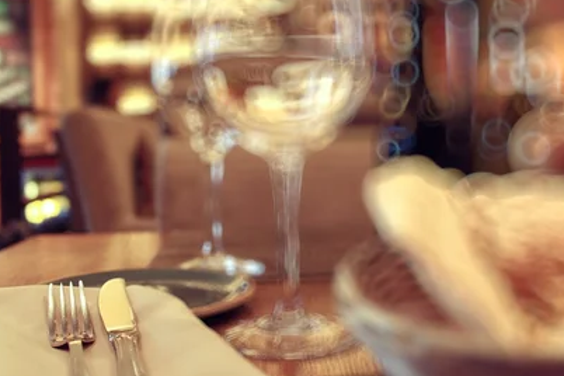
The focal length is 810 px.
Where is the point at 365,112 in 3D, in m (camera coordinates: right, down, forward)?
(0.22, -0.20, 2.14)

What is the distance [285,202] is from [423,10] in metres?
4.87

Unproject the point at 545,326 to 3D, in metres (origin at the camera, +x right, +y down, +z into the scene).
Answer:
(0.08, 0.04, 0.24)

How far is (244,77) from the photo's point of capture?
1.71ft

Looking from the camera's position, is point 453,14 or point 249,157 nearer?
point 249,157

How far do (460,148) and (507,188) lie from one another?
4681 millimetres

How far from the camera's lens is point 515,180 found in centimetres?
37

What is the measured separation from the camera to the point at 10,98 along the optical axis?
5.43 m

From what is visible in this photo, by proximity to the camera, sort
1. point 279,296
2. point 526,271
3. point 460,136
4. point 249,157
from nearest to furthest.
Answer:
point 526,271
point 279,296
point 249,157
point 460,136

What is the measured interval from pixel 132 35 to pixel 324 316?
17.6ft

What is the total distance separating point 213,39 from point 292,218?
0.12 meters

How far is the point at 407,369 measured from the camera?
21cm

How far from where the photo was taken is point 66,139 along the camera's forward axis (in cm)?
221

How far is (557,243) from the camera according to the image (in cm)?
28

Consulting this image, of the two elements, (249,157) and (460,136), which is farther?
(460,136)

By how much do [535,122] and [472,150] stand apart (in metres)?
0.41

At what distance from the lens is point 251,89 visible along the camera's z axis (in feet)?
1.72

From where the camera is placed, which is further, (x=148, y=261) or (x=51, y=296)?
(x=148, y=261)

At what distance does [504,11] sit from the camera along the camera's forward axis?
5309 millimetres

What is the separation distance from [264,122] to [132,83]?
5224mm

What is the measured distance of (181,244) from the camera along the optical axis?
0.84m

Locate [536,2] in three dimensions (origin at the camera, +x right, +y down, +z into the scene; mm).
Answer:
(1766, -1289, 5528)

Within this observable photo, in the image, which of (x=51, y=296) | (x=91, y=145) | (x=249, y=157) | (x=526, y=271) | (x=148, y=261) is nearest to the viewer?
(x=526, y=271)
